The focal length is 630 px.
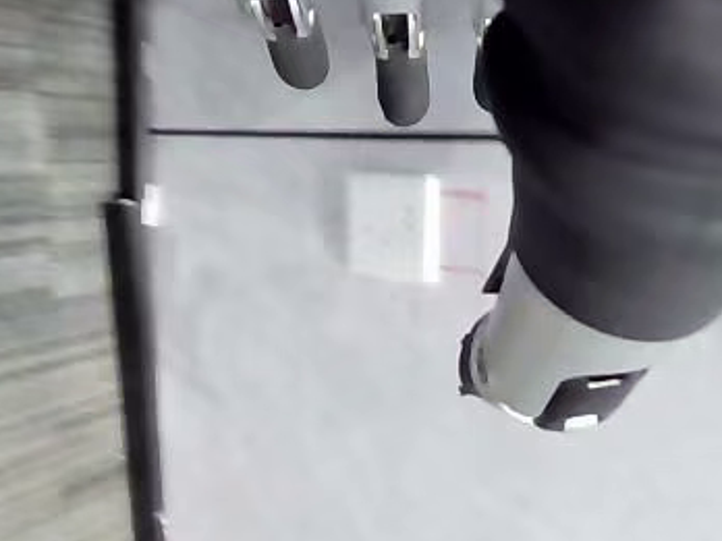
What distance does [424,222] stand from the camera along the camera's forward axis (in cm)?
53.9

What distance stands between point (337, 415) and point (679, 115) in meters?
0.628

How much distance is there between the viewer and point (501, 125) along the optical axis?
0.083 metres

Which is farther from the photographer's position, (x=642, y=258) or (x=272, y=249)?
(x=272, y=249)

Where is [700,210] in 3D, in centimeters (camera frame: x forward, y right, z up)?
(7.3, 4.2, 0.7)

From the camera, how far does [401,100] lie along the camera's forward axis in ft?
0.672

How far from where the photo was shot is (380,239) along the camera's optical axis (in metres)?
0.578

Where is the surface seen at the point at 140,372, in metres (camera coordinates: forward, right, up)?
(0.787, -0.244, -0.112)

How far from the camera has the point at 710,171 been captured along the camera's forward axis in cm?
6.9

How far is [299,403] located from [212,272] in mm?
183

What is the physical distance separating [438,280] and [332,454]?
24.5 centimetres

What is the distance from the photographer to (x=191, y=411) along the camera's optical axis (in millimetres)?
831

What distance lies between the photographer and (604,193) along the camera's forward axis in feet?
0.251

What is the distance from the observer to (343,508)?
2.253ft

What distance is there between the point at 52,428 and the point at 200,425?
151 mm

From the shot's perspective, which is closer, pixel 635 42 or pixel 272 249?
pixel 635 42

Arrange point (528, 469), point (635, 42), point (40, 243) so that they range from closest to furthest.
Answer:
point (635, 42) → point (528, 469) → point (40, 243)

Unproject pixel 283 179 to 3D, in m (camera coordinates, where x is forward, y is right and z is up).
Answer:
(0.663, -0.078, 0.094)

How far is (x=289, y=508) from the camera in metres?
0.748

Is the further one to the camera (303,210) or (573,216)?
(303,210)

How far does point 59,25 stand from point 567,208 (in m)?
0.711

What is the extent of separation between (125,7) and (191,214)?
0.232 meters

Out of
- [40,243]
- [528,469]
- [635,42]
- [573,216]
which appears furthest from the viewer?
[40,243]
